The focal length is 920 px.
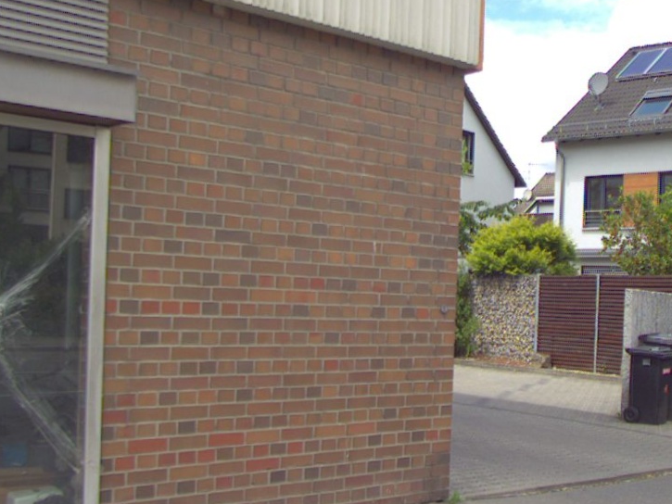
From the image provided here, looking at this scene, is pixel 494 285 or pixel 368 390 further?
pixel 494 285

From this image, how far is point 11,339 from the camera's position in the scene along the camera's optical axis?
472 centimetres

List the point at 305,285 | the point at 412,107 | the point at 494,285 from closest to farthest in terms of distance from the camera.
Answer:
the point at 305,285, the point at 412,107, the point at 494,285

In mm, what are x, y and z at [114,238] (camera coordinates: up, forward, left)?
(63, 5070, 1194)

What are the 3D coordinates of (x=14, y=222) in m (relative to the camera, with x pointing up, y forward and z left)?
(0.13, 4.71, 1.60)

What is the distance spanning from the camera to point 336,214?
592 cm

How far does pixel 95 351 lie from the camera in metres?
4.98

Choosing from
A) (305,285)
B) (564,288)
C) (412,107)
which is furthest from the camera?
(564,288)

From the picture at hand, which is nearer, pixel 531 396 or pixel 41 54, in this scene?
pixel 41 54

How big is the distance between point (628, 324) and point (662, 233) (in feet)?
24.0

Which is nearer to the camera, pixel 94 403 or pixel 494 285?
pixel 94 403

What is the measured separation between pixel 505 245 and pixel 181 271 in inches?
586

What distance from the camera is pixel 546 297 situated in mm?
18339

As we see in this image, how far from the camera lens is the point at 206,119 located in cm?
536

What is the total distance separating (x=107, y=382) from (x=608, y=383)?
12.0 meters

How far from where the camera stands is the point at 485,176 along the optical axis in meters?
38.1

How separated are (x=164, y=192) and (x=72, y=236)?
581 millimetres

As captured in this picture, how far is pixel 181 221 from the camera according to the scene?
5.31 metres

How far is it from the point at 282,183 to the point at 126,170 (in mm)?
980

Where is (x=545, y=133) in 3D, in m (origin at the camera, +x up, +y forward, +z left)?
(3.78, 30.68, -7.02)

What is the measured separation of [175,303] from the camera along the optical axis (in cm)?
525

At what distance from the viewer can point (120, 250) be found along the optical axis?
508cm

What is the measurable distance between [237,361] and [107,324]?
2.72 ft
